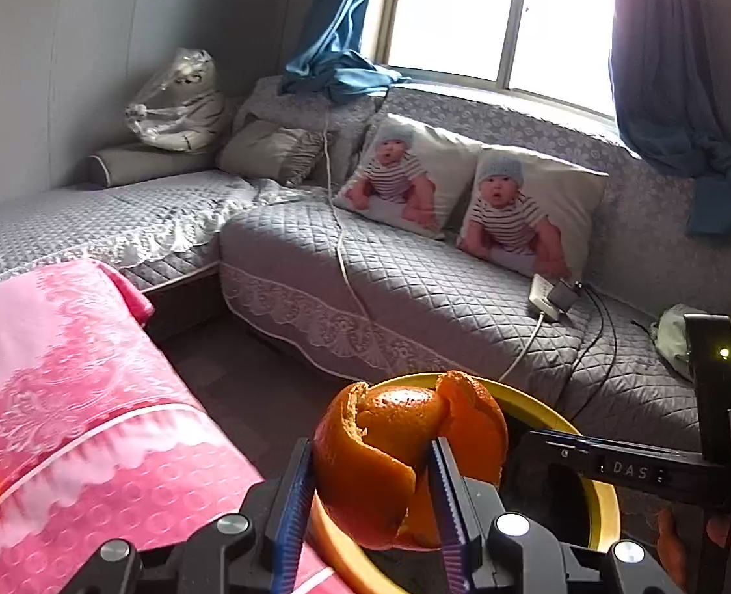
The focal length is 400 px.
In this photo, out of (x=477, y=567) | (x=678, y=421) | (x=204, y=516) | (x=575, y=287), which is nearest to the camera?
(x=477, y=567)

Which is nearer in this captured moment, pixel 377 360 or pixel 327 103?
pixel 377 360

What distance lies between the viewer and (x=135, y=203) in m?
1.168

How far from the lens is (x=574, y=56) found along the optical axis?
1.354 meters

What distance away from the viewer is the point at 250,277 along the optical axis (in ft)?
3.459

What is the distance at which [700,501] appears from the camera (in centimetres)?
11.9

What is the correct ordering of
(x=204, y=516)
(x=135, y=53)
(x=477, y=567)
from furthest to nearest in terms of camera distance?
(x=135, y=53)
(x=204, y=516)
(x=477, y=567)

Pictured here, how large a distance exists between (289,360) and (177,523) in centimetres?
105.2

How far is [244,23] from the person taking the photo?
1.756 metres

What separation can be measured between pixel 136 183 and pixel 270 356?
0.970 meters

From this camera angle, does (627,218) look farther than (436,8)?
No

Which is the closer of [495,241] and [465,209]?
[495,241]

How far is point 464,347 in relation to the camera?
2.413ft

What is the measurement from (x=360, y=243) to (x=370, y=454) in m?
0.906

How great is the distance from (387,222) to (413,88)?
25.63 inches

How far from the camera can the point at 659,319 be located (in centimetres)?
82.4

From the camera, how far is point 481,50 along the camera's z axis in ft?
5.193

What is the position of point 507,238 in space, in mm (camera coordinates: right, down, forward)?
(388, -168, 1046)

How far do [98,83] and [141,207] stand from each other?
0.893 m

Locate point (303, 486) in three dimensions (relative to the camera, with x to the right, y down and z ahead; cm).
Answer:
(-1.6, 4.7, 9.1)

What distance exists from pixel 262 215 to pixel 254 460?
0.665 m

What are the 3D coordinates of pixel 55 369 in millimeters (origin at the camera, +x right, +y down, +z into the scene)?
(-275, 53, 271)

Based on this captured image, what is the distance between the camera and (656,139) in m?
0.958
